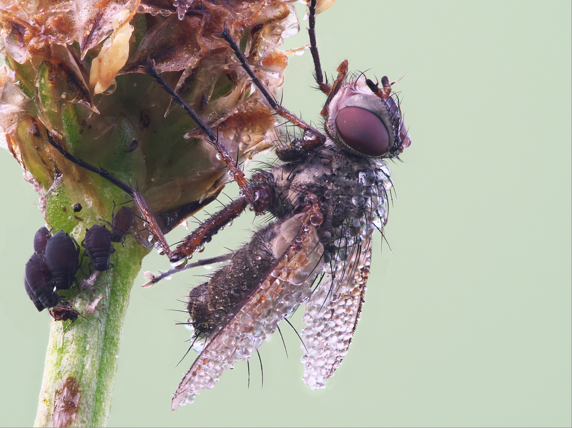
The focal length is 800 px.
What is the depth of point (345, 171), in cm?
2.1
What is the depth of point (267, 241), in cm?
2.1
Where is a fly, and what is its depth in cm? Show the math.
Location: (300, 226)
Opposite edges: (173, 409), (358, 75)
Span in the image = √((358 − 173)² + (409 − 75)²) = 382 px
Actual span ≈ 1.0 cm
Depth = focal length × actual span ÷ span in the image = 800 × 1.0 ÷ 382 = 2.1 cm
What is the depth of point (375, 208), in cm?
2.1
